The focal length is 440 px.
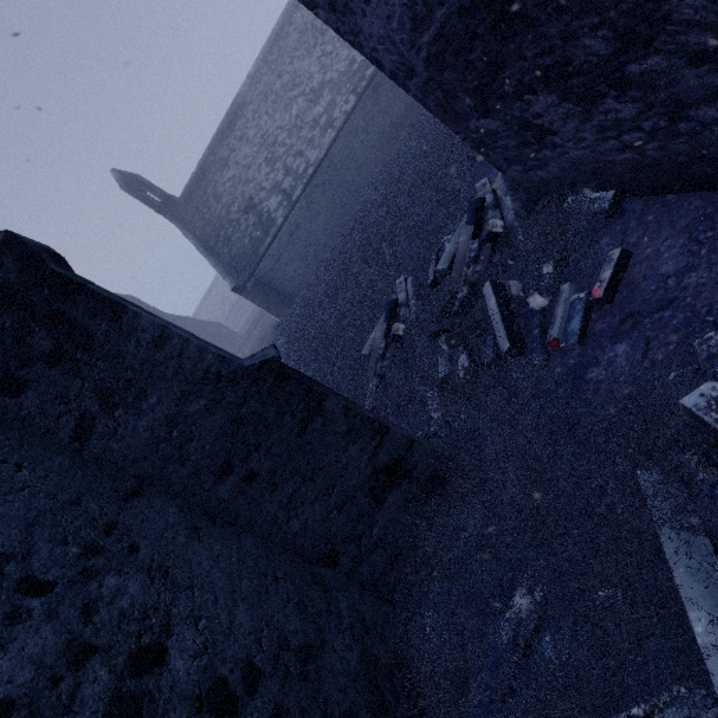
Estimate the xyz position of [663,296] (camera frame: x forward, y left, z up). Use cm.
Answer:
(347, -232, 48)

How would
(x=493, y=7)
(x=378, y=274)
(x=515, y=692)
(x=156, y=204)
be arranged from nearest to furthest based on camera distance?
(x=515, y=692), (x=493, y=7), (x=378, y=274), (x=156, y=204)

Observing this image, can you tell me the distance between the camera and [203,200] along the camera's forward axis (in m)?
27.0

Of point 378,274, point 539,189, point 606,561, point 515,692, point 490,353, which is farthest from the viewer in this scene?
point 378,274

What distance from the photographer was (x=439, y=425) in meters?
4.47

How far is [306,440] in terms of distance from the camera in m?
3.46

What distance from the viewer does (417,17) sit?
12.4 ft

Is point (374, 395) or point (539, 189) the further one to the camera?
point (374, 395)

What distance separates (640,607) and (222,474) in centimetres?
264

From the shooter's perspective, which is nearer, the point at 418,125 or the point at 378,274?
the point at 378,274

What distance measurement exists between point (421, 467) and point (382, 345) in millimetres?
2974

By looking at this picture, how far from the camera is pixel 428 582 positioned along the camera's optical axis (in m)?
3.74

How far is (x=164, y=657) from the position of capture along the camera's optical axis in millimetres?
2209

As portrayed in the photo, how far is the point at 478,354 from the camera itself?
15.8ft

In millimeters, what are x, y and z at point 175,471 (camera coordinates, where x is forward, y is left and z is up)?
(3187, 1335, -817)

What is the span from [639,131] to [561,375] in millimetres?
1945

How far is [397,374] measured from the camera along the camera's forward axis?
6237 millimetres

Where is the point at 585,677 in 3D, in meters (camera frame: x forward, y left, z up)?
(2.21, -1.11, -1.56)

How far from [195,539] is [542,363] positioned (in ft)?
10.3

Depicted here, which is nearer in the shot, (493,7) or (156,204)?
(493,7)

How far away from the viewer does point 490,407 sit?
13.5ft

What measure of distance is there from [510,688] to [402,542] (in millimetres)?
1259

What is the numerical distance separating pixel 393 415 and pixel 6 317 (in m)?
4.06
